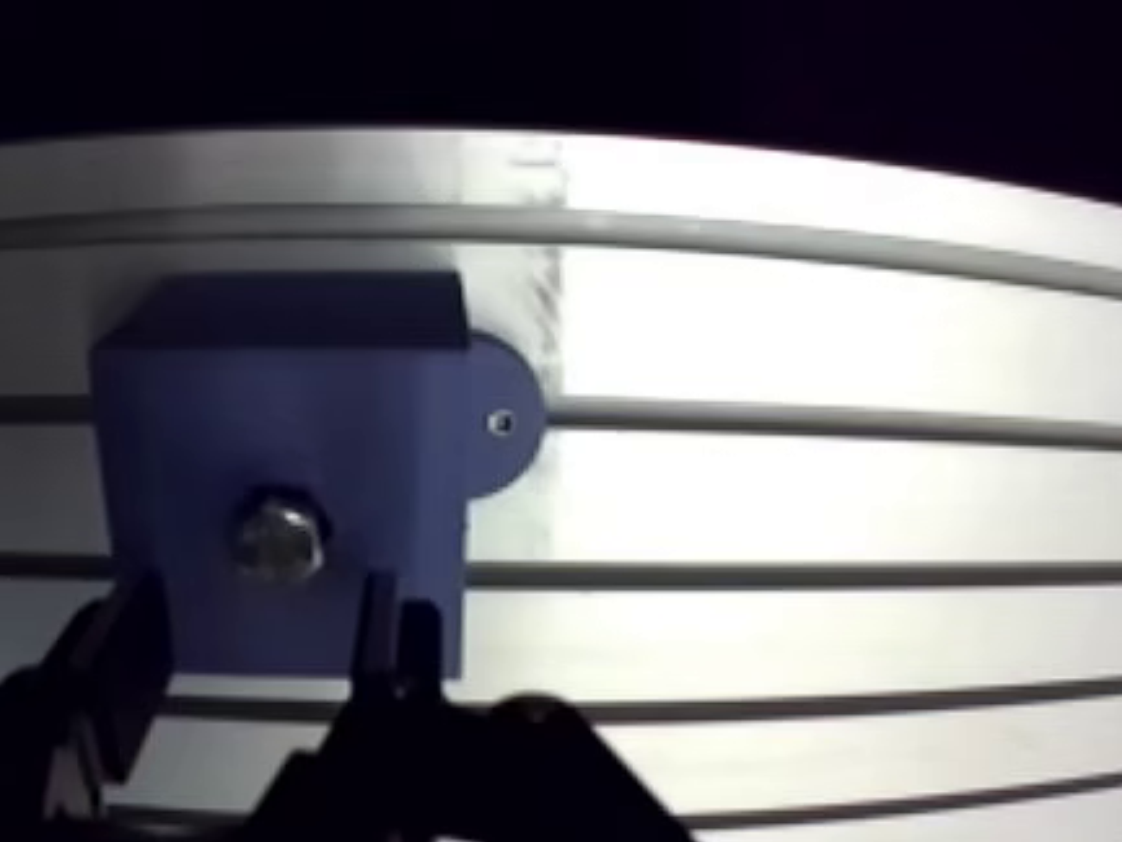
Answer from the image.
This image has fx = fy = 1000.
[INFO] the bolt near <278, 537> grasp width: 18 mm
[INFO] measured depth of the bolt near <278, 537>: 192 mm
